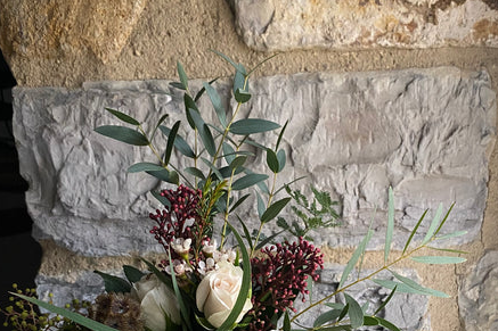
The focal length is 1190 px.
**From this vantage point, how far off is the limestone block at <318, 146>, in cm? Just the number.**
112

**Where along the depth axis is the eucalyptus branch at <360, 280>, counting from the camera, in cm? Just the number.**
88

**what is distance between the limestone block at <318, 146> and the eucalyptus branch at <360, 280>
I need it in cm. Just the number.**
28

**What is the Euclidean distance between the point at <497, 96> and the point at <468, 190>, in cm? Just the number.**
9

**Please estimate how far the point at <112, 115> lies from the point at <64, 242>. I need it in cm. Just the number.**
13

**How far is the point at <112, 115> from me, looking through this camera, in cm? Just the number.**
112

